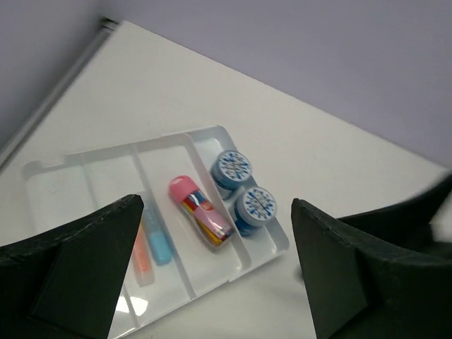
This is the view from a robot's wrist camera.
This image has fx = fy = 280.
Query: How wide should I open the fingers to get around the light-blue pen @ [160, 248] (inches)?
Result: I'd put it at 1.0 in.
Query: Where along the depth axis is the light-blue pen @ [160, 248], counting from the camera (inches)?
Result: Roughly 16.0 in.
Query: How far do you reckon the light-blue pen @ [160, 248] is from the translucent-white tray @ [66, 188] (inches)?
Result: I'd say 6.6 in.
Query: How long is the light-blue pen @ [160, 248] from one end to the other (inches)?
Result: close to 3.7 in
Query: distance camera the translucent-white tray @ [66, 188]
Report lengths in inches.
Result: 16.3 in from the camera.
